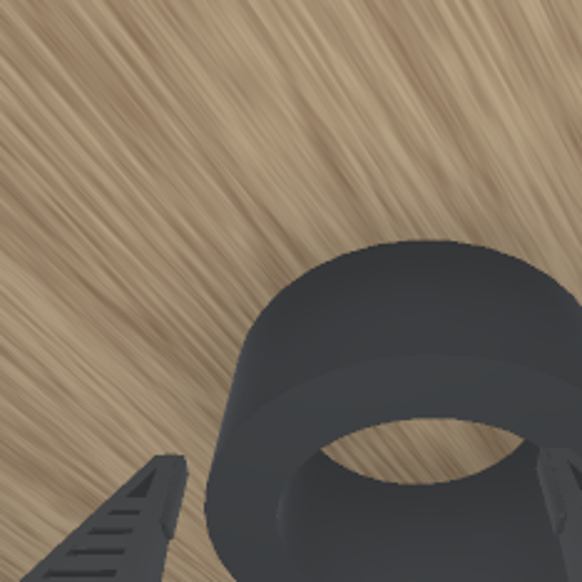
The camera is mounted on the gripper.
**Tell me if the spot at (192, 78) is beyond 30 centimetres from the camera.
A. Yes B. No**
B. No

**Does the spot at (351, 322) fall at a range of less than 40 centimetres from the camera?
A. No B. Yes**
B. Yes

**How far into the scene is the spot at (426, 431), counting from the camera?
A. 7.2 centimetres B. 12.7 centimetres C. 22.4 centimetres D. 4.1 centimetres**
C. 22.4 centimetres

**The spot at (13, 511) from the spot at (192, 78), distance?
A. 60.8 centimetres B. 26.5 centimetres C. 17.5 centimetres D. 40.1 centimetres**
C. 17.5 centimetres

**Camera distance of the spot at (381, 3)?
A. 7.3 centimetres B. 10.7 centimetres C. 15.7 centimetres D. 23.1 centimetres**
C. 15.7 centimetres

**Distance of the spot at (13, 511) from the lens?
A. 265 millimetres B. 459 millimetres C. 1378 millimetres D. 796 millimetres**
A. 265 millimetres

